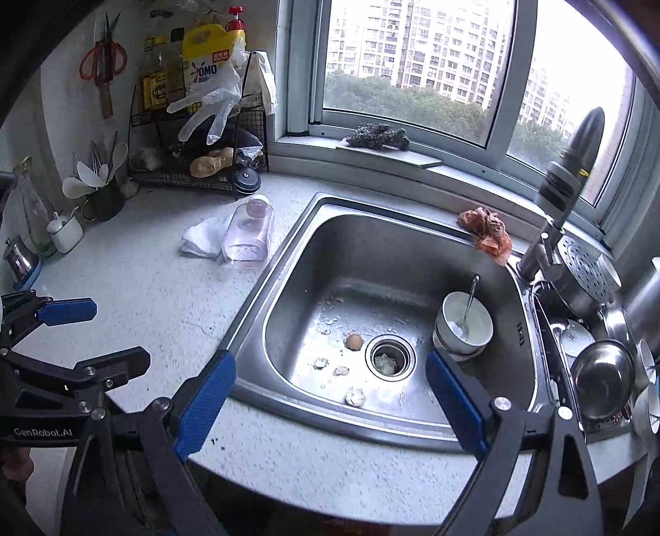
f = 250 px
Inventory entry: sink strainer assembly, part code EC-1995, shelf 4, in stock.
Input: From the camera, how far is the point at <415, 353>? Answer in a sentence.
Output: The camera is 48.8 cm from the point at <415, 353>.
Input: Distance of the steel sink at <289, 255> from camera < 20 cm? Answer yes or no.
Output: No
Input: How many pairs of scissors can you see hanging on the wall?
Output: There is one pair of scissors on the wall.
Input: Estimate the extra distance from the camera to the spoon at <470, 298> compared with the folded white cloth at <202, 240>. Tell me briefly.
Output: by 10.2 cm
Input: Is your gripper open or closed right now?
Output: My gripper is open, with its blue-padded fingers spread apart.
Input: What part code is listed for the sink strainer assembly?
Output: EC-1995
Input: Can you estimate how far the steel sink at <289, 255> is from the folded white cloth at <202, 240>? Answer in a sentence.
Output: The distance is about 14.3 cm.
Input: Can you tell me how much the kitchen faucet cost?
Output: I can't tell its price from a photo.
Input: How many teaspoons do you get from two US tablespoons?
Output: Two US tablespoons equal six teaspoons.
